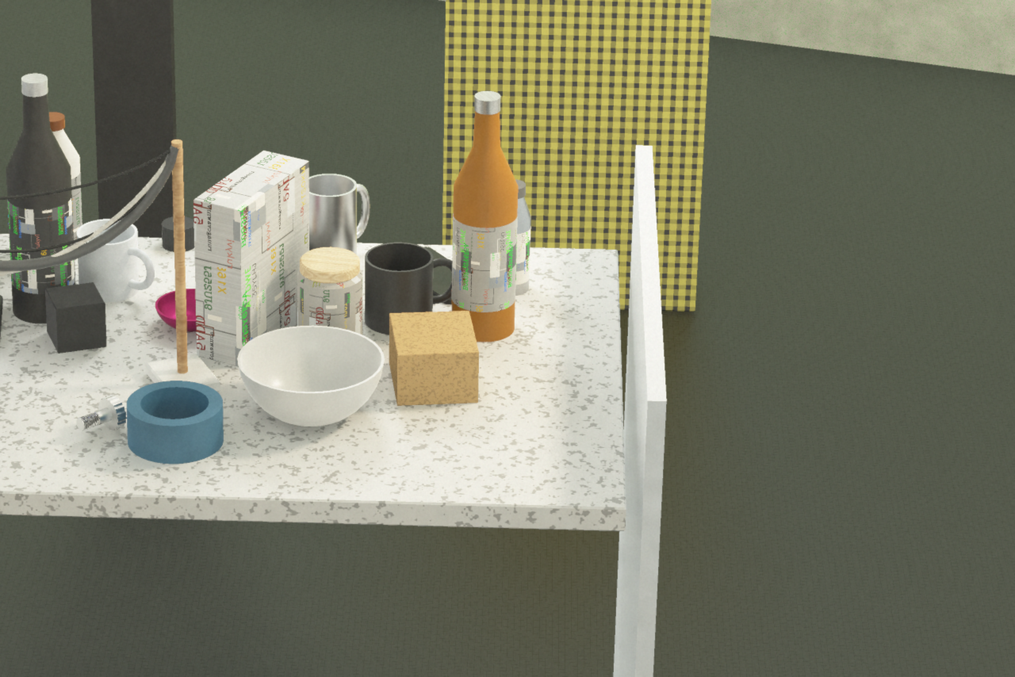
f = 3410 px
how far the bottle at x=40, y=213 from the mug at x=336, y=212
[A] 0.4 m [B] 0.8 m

[A]

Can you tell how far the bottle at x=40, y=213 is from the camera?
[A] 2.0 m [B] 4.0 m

[B]

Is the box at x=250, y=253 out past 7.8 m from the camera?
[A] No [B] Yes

[A]

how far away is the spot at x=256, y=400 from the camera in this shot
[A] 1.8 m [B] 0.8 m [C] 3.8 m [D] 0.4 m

[C]

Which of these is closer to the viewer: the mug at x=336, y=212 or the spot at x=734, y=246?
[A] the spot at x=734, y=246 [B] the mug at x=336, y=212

[B]

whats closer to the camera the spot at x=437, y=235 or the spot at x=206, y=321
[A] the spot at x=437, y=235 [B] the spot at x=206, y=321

[B]

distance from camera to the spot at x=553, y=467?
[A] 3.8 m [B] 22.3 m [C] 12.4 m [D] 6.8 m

[A]

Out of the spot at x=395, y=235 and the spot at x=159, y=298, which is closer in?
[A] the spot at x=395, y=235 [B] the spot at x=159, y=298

[B]

